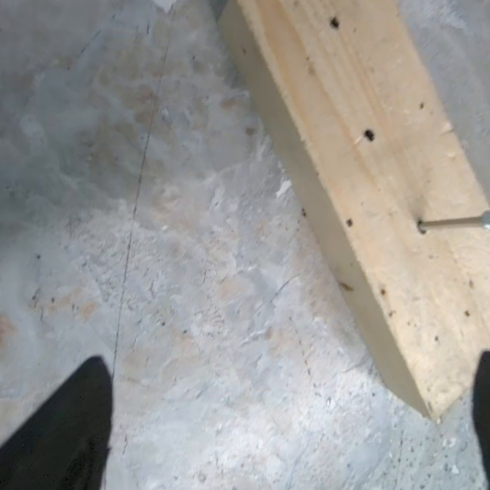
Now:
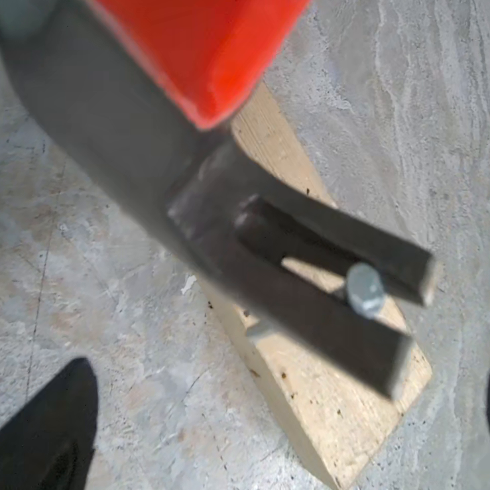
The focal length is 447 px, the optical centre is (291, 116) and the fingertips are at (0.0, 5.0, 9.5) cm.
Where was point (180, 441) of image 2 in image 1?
[267, 339]
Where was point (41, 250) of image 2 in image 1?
[142, 133]
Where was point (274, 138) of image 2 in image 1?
[389, 43]
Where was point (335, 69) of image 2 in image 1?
out of view
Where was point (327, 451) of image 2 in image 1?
[422, 375]
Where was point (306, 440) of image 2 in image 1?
[399, 360]
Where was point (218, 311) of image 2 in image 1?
[312, 220]
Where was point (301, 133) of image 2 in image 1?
[414, 45]
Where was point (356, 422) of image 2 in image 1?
[453, 352]
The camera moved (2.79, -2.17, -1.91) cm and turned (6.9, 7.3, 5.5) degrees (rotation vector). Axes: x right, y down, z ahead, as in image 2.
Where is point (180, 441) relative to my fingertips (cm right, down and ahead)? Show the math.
Match in image 1: (267, 339)
Lens distortion: small
Corrected for the turn = (267, 339) rotated by (-6.9, -7.3, -5.5) degrees = (232, 419)
Disparity in x = 232 - 180 = 52 px
Pixels from centre = 232 - 291 = -59 px
Depth = (focal length * move right - pixels from centre * move ahead) / disparity = (447 * 2.79 - (-59) * (-1.91)) / 52 = (1247.13 - 112.69) / 52 = 1134.44 / 52 = 21.8 cm
Right of the camera: about -5.4 cm
Down from the camera: about 14.8 cm
Offset = (right, down, depth) - fingertips = (-5.4, 14.8, 21.8) - (0.0, 5.0, 9.5) = (-5.4, 9.8, 12.3) cm
Between the fingers? no
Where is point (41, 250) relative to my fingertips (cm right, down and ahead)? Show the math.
Match in image 1: (142, 133)
Lens distortion: small, but non-square pixels can throw off triangulation
Depth: about 21.9 cm
Right of the camera: about -12.2 cm
Down from the camera: about 6.2 cm
Offset = (right, down, depth) - fingertips = (-12.2, 6.2, 21.9) - (0.0, 5.0, 9.5) = (-12.2, 1.2, 12.4) cm
Between the fingers? no
